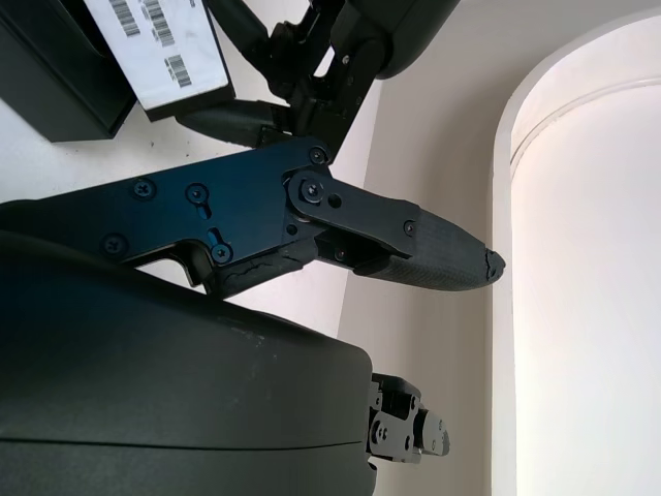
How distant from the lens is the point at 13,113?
0.615 feet

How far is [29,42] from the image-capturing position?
0.500 ft

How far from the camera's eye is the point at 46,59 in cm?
16.0

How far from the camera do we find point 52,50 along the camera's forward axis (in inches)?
6.33

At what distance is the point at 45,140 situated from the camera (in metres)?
0.206

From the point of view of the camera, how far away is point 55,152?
21.1cm

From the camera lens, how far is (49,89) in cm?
16.6

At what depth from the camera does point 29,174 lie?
0.653 ft
